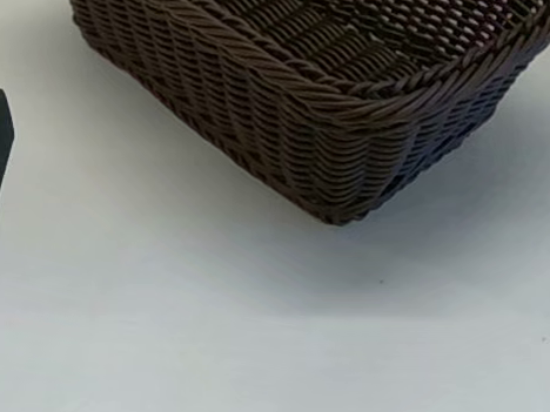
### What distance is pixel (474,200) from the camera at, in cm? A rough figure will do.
36 centimeters

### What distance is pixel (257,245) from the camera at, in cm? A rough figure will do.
34 centimeters

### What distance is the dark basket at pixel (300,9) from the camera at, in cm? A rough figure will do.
47 centimeters

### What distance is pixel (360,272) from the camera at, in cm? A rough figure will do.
33 centimeters

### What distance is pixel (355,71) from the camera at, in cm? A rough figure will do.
42 centimeters

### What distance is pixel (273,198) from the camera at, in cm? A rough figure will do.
36 centimeters

